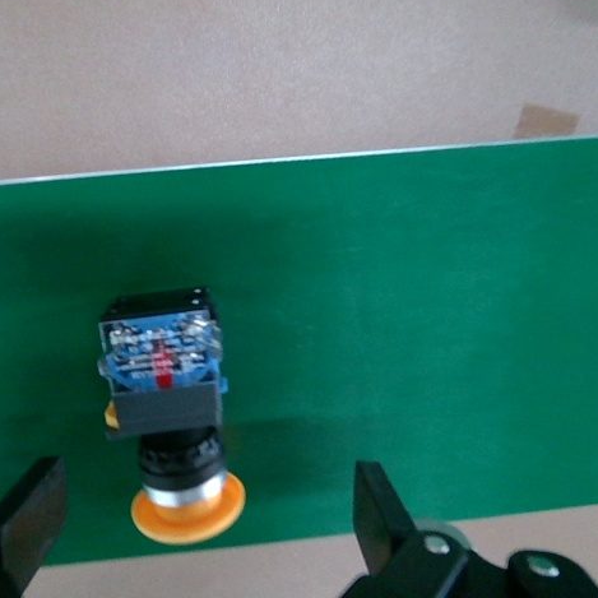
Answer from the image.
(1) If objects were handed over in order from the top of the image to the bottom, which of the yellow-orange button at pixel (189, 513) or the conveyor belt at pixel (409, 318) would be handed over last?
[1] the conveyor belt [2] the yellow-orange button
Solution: 2
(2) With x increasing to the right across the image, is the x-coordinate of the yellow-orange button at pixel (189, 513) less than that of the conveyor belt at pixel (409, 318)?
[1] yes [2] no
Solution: 1
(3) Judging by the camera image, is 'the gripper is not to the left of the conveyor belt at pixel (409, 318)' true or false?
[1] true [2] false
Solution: 2
